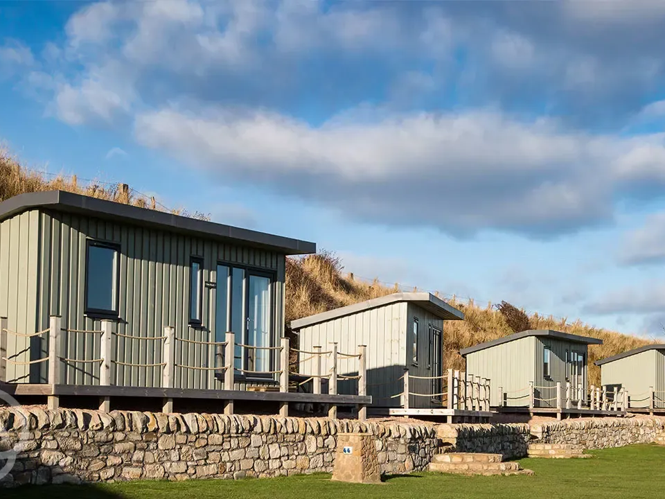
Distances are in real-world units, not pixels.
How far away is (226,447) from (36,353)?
349 cm

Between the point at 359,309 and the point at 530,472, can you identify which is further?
the point at 359,309

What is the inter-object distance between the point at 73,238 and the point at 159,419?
3.66 m

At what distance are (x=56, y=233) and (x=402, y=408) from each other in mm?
11114

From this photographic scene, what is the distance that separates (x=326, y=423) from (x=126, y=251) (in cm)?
498

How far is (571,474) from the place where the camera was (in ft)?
67.5

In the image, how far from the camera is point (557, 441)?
2966 centimetres

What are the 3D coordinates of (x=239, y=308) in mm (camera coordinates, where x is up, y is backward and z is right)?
(-1205, -19021, -1894)

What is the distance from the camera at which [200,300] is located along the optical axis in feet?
59.8

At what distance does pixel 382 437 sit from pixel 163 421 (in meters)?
5.76

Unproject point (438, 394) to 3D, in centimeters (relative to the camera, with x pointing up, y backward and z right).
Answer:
(-356, -2294, 260)

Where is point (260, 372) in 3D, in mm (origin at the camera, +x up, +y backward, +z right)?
(-2419, -18387, -1409)

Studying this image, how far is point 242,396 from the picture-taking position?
17.0 metres

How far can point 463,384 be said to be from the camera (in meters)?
25.3

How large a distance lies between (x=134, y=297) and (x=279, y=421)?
11.3 ft

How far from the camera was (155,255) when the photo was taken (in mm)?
17452

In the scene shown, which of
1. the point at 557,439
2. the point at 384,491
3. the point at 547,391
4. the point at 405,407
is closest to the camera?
the point at 384,491

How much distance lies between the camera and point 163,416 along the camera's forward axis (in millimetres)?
14721

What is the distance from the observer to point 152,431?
14.3 metres

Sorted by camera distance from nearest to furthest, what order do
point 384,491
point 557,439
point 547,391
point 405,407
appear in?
point 384,491
point 405,407
point 557,439
point 547,391

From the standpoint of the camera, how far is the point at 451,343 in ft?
156

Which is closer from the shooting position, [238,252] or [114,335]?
[114,335]

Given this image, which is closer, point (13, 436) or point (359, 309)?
point (13, 436)
